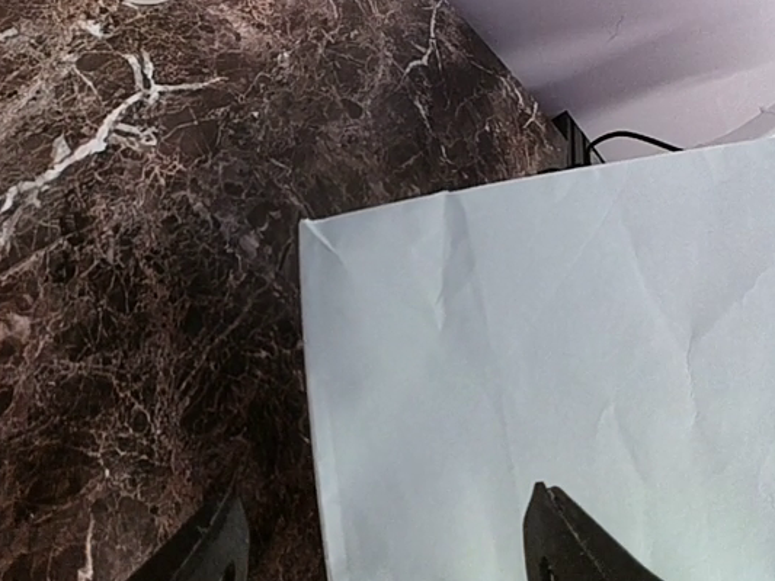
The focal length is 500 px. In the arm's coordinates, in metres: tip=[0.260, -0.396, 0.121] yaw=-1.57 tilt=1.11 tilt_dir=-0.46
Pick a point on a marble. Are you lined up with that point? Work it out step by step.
Marble: at (128, 159)
Spot straight below the gripper: (198, 508)
Offset right in the picture ≈ -0.055 m
Offset up in the picture ≈ 0.136 m
Picture right, in the arm's axes = (cos(yaw), sin(yaw)) = (cos(-1.57), sin(-1.57)) = (0.001, -1.000)
Picture up, in the arm's axes = (-sin(yaw), cos(yaw)) = (1.000, 0.001)
Move = offset right × picture right + offset up × picture up = -0.055 × (0.001, -1.000) + 0.136 × (1.000, 0.001) = (0.136, 0.055) m
Goal = tip + move = (0.260, -0.396) + (0.136, 0.055) = (0.396, -0.341) m
Length of the move = √(0.136² + 0.055²) = 0.147 m
Lined up (within 0.02 m)? 0.147 ≥ 0.02, so no
